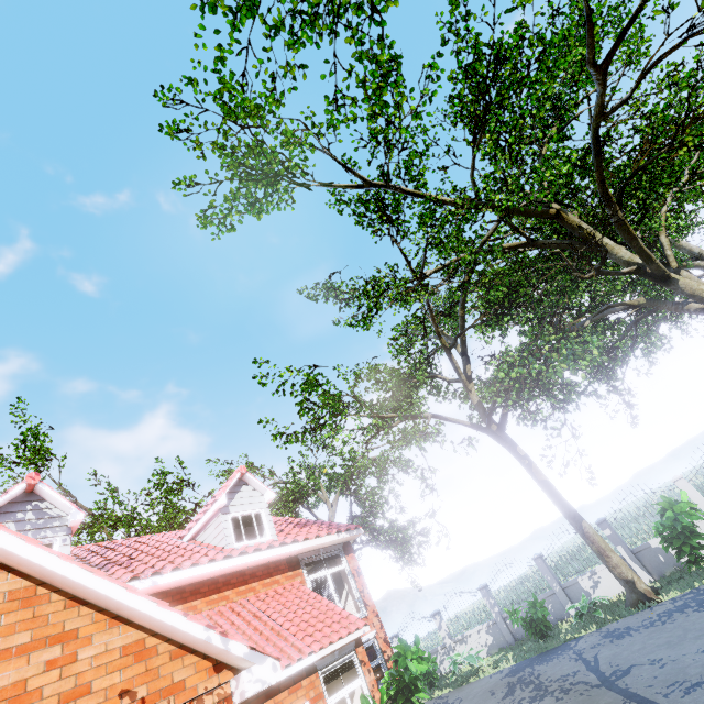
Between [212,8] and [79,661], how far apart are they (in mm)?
9337

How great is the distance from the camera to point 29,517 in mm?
8750

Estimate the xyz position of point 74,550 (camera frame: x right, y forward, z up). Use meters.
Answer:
(-9.64, 12.22, -6.89)

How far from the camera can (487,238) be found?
1658 centimetres

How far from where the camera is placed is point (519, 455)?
15.3 metres

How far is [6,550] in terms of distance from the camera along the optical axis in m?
3.58

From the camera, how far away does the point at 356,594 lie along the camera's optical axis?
516 inches

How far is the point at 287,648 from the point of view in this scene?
841cm

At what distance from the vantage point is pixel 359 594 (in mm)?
13125

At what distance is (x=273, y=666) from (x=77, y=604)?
2351mm

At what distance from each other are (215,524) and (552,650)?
12.9 m

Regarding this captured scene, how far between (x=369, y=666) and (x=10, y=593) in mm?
9122

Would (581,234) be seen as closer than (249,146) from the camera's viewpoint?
No

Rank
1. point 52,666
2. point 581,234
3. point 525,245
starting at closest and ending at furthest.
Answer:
point 52,666 < point 581,234 < point 525,245

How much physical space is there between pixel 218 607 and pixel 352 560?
5.68 metres

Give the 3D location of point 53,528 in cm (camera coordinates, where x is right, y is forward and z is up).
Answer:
(-756, 891, -447)

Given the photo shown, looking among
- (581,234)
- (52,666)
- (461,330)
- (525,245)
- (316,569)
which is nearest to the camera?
(52,666)

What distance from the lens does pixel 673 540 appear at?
11383 mm

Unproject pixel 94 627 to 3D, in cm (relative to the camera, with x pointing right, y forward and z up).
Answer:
(-277, 379, -296)

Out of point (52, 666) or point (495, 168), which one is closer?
point (52, 666)

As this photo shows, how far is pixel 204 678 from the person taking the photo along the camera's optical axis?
4059 mm

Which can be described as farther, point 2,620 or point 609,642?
point 609,642

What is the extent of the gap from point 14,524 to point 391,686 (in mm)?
11991
